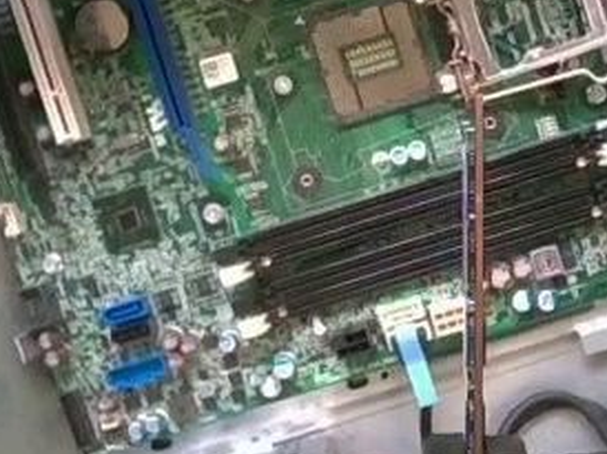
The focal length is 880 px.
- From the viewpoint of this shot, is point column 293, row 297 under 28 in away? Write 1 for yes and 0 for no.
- 1
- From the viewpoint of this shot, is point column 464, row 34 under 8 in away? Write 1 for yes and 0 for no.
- 0
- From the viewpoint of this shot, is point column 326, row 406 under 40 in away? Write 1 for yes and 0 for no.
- 1
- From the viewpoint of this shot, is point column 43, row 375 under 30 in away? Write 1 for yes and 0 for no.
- 1
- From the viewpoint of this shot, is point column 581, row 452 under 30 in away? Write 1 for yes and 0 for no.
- 1
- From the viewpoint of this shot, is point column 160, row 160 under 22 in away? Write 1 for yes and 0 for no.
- 1
